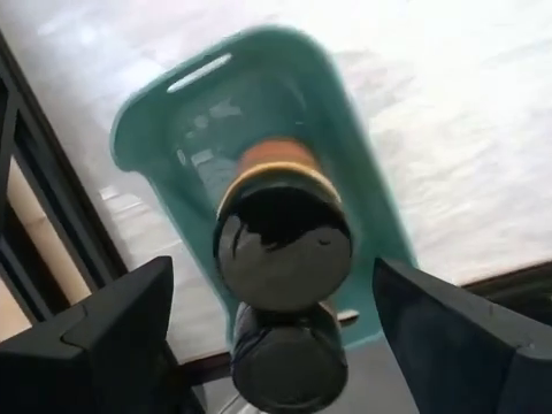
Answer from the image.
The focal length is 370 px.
Depth comparison between the teal tray at [377, 219] and the spot at [533, 328]: which is farther? Answer in a sentence. The teal tray at [377, 219] is more distant.
Under 70 millimeters from the camera, the spot at [422, 324]? no
If I'm looking through this camera, how far away is the spot at [542, 257]? Tell me briefly. Roughly 246 millimeters.
Which of the spot at [323, 159] or the spot at [359, 131] is the shorter distance from the camera? Answer in a sentence. That would be the spot at [359, 131].
Tell me the distance from the camera to the spot at [98, 169]. Tell me briefly. Depth: 233 millimeters.
How far is the spot at [247, 92] from where the picture was taken? Tell me briefly. Roughly 209 millimeters.
What is the true 3D distance from the teal tray at [377, 219] to the spot at [98, 169]? Answer in a sentence. My estimate is 174 millimeters.
